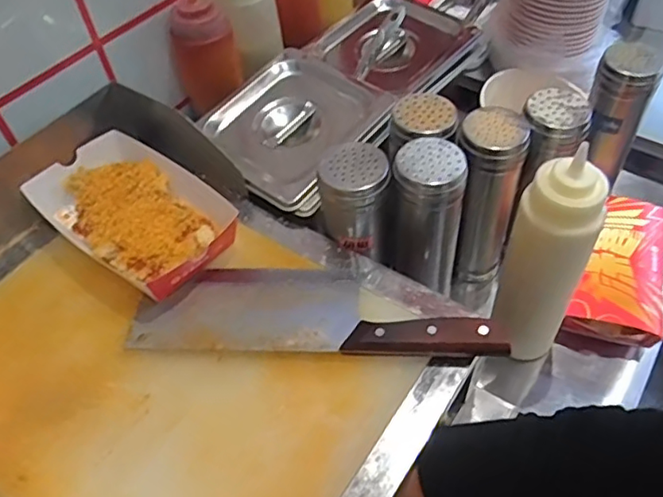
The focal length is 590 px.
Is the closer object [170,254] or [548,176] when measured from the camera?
[548,176]

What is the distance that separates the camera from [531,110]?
52.7cm

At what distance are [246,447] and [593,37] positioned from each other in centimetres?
64.1

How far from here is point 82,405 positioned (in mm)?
459

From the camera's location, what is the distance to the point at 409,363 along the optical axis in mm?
446

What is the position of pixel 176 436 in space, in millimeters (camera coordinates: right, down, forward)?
(-112, 138, 439)

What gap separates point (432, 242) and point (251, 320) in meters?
0.182

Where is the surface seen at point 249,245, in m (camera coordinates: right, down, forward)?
(-0.073, -0.003, 0.540)

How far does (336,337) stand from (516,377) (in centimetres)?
22.7

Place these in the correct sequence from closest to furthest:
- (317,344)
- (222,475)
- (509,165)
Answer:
(222,475) < (317,344) < (509,165)

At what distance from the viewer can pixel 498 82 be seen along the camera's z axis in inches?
30.24

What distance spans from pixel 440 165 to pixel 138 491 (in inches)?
13.25

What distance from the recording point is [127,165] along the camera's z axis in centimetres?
57.7

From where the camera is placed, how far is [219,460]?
426mm

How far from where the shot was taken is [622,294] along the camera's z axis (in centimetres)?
57.1

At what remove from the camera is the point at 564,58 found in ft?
2.349

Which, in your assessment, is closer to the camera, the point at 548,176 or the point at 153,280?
the point at 548,176

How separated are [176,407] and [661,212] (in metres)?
0.547

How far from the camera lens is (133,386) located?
0.465 m

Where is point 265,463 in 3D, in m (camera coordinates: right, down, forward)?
(-0.046, 0.153, 0.422)

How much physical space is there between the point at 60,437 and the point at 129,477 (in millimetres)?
63

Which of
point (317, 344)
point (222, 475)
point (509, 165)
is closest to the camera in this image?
point (222, 475)

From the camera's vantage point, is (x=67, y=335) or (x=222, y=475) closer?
(x=222, y=475)
